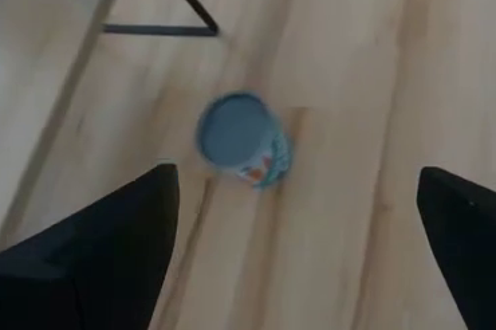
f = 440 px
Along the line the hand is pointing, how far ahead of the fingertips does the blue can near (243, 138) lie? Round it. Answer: Roughly 21 centimetres.
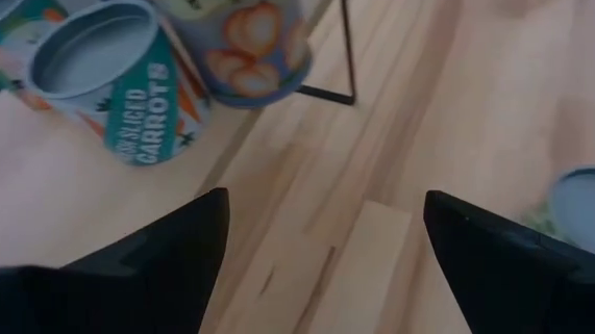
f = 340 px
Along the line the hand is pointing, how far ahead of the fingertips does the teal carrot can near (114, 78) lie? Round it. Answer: Roughly 4 centimetres.
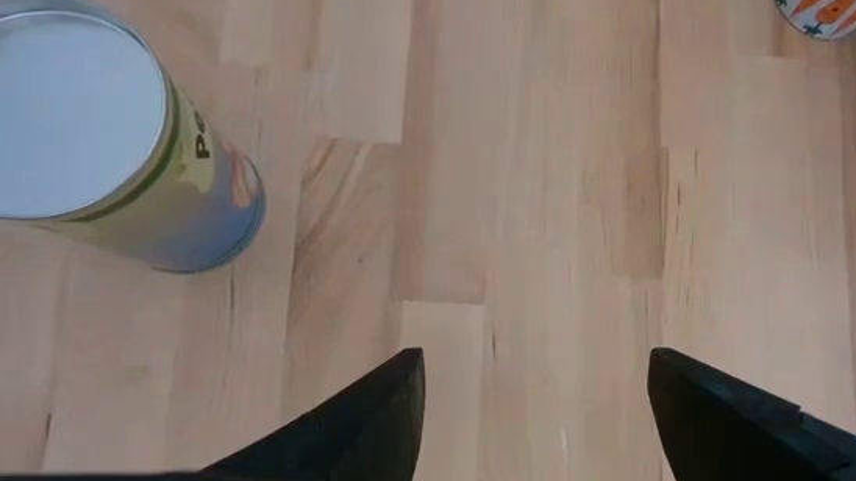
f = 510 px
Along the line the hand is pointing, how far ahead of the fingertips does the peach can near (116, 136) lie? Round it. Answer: Roughly 5 centimetres.
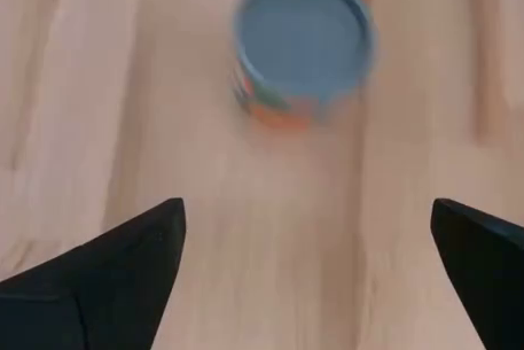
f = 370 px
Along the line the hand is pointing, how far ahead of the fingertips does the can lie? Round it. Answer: Roughly 8 centimetres.
